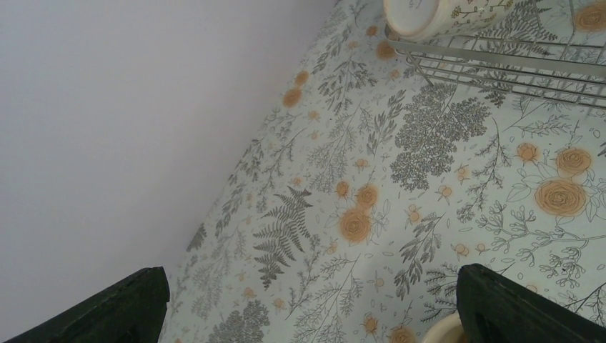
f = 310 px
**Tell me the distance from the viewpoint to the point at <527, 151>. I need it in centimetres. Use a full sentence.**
From the viewpoint of this photo, the point at <527, 151> is 33.4 cm away.

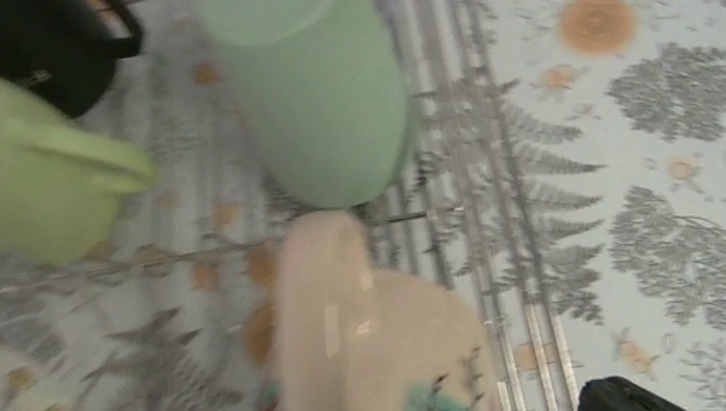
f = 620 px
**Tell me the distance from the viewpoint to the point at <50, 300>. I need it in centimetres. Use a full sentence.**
From the viewpoint of this photo, the point at <50, 300> is 36.6 cm away.

